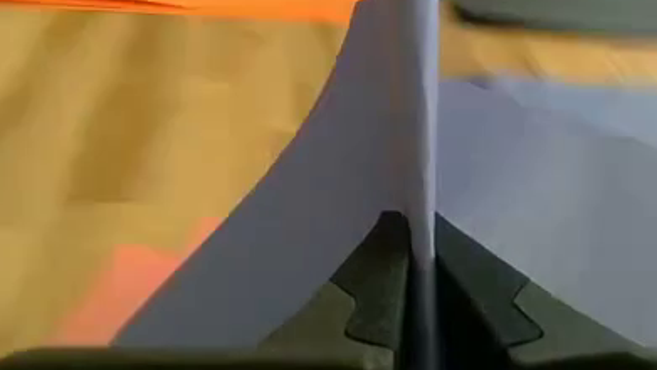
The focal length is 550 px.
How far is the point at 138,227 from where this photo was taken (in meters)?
0.231

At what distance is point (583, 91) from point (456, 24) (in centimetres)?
9.9

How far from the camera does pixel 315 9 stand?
367mm

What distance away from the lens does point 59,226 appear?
228 mm

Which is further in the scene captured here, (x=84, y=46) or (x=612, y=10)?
(x=612, y=10)

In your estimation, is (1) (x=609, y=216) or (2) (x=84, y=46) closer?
(1) (x=609, y=216)

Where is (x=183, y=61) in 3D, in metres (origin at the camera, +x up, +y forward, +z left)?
(0.071, 0.312, 0.082)

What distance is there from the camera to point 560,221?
25.6cm

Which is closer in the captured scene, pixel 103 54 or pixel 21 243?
pixel 21 243

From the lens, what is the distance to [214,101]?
291 mm

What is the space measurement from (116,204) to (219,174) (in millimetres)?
45

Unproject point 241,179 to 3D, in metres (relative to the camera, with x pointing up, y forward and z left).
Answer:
(0.003, 0.255, 0.040)

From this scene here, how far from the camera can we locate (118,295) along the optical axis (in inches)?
8.26

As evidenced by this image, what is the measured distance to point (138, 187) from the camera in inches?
9.68

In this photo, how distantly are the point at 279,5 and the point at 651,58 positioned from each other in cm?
26.8

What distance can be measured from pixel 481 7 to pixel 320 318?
1.243 ft

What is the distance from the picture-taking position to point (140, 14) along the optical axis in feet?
1.119

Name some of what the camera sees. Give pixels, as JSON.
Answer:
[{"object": "purple sheet", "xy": [380, 143]}]
